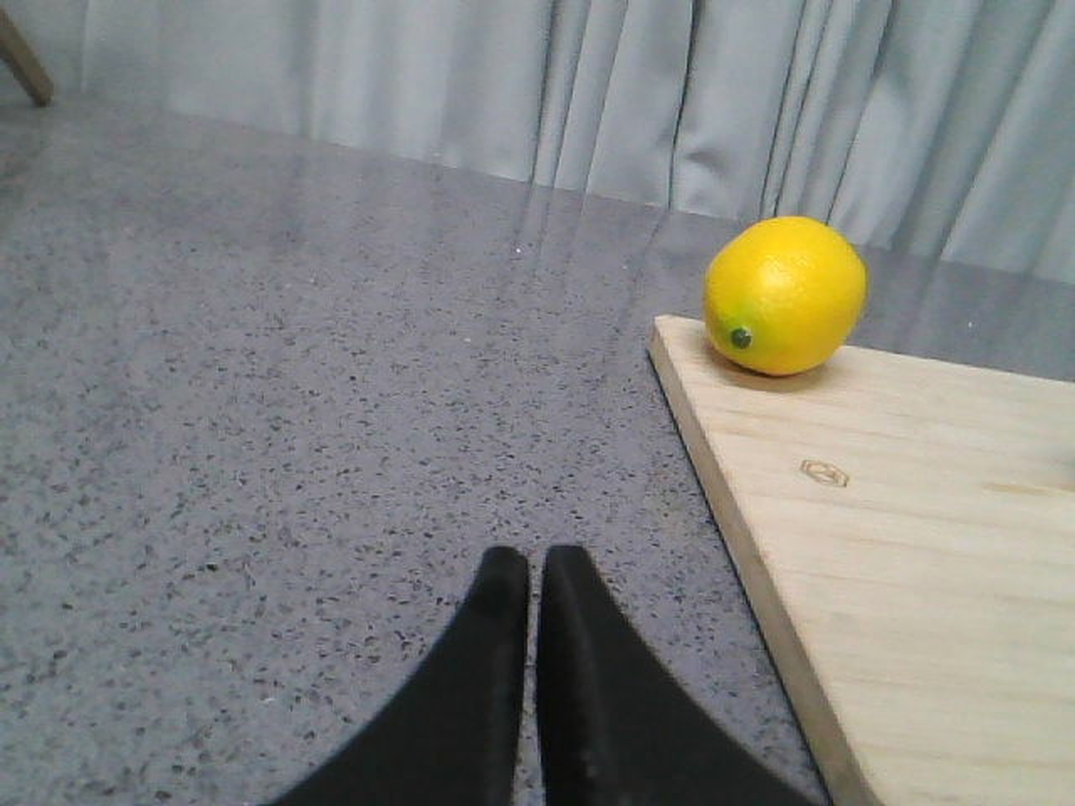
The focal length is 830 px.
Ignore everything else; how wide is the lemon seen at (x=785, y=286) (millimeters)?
63 millimeters

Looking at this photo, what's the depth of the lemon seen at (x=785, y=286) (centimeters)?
33.5 centimeters

